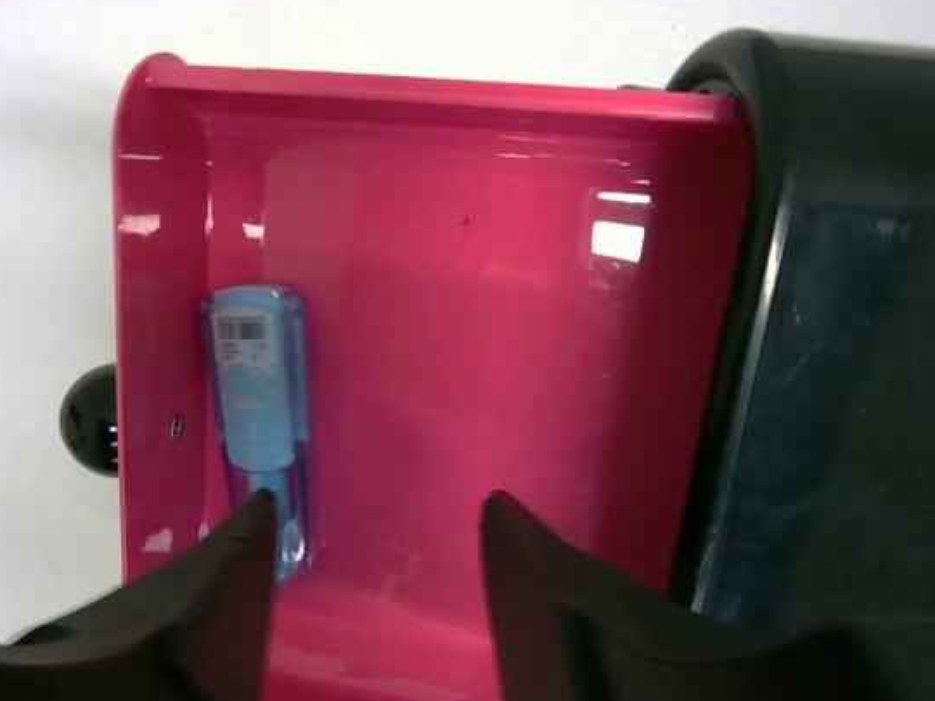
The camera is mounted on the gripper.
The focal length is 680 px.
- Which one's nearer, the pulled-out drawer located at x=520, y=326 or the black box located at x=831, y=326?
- It looks like the black box is nearer.
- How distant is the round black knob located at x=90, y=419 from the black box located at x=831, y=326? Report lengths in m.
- It's about 0.169m.
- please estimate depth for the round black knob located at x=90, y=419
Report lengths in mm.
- Its depth is about 180mm.
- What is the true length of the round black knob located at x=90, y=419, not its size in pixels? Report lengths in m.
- About 0.026m.
